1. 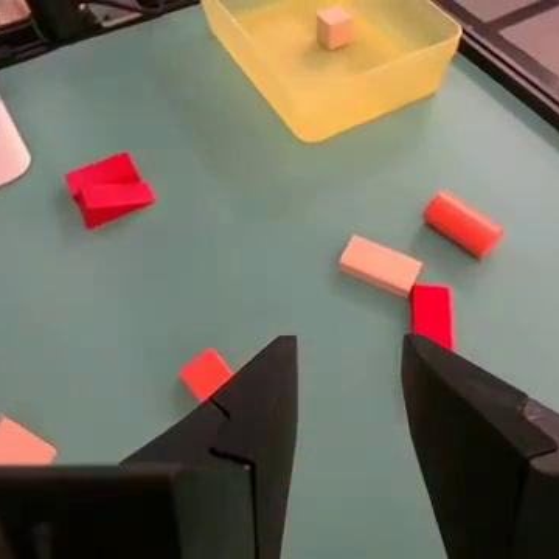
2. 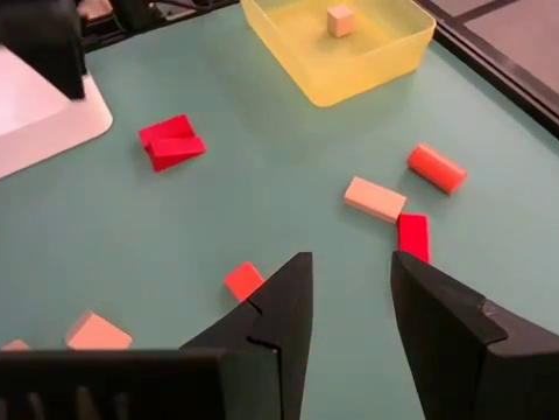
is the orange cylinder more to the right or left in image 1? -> right
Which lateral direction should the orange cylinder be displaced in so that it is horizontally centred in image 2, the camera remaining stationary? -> left
